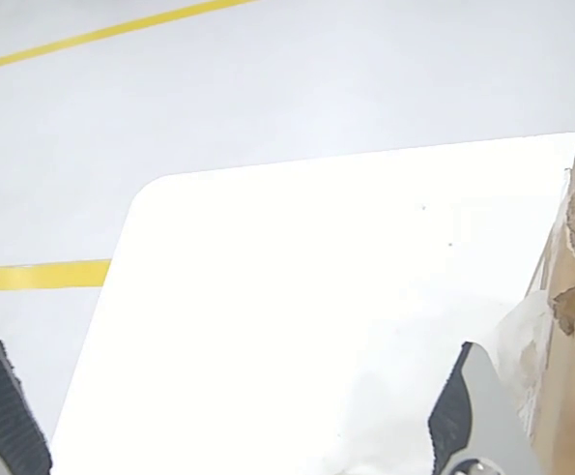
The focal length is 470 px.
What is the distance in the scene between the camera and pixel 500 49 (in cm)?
166.3

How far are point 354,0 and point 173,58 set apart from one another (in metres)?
0.755

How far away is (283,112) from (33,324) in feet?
3.524

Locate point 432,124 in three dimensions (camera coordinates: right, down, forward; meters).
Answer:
(0.426, -0.329, 1.507)

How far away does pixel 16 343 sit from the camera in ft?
4.119

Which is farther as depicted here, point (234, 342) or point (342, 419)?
point (234, 342)

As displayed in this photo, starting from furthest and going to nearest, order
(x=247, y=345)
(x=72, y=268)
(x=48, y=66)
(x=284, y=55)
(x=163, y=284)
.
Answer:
(x=48, y=66) → (x=284, y=55) → (x=72, y=268) → (x=163, y=284) → (x=247, y=345)

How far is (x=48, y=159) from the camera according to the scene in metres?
1.789

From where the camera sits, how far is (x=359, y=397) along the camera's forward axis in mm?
399

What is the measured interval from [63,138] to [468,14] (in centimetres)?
157.0

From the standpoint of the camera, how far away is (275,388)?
41.7 centimetres

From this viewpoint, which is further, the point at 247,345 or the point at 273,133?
the point at 273,133

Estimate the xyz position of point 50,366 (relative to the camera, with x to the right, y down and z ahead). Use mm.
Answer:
(-664, 352, 1189)

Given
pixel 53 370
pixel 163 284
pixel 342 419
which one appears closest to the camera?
pixel 342 419

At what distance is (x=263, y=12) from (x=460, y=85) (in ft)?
3.105

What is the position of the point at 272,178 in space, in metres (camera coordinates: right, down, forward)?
(-0.020, -0.071, 0.590)

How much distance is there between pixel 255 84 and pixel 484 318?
153.8cm

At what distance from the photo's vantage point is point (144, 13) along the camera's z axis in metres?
2.354

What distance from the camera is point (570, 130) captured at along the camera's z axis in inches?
55.17

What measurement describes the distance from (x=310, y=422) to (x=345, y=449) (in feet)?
0.124

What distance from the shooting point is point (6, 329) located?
51.17 inches

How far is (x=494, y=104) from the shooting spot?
151.2 centimetres
